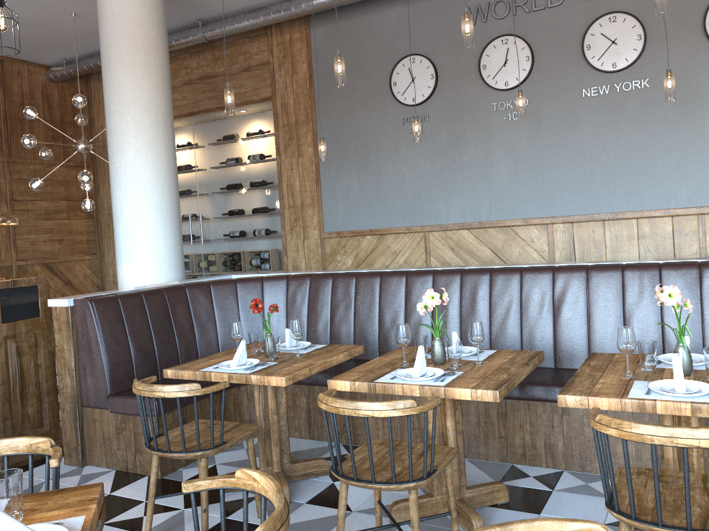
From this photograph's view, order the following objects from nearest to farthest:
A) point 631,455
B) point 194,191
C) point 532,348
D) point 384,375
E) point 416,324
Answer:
point 384,375, point 631,455, point 532,348, point 416,324, point 194,191

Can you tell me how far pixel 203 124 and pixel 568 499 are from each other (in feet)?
22.0

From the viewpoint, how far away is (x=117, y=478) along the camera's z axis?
13.6 feet

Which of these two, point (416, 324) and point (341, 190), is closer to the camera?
point (416, 324)

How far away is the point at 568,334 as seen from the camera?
162 inches

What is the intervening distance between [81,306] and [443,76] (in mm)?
4348

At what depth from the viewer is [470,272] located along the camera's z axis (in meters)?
4.50

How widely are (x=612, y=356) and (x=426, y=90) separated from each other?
4347 mm

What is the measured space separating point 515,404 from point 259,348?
5.20 ft

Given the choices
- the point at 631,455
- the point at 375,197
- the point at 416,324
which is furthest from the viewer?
the point at 375,197

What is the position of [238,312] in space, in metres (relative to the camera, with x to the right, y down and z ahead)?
(-0.94, 0.38, 5.20)

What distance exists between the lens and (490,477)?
374 centimetres

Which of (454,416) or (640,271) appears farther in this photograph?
(640,271)

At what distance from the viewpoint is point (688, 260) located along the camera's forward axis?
4.00 meters

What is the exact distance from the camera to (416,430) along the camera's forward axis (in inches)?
166

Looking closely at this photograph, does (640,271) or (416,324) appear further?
(416,324)

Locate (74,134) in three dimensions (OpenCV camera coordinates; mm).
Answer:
(-4053, -1905, 9194)

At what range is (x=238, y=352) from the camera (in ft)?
11.8

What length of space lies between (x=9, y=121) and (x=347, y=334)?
6.15 m

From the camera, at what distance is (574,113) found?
6.13 metres

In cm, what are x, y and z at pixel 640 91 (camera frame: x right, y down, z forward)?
(264, -161, 583)

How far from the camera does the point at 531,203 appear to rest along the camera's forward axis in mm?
6408

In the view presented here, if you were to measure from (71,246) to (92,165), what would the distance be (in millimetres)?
1267
